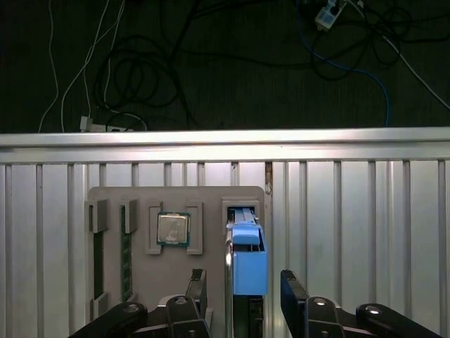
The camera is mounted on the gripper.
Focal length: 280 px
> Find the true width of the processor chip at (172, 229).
Approximately 3.6 cm.
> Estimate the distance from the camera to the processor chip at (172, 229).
That's 31.0 cm.
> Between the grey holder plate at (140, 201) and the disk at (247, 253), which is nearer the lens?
The disk is nearer.
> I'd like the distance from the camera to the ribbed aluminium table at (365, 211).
Maybe 32.4 cm.
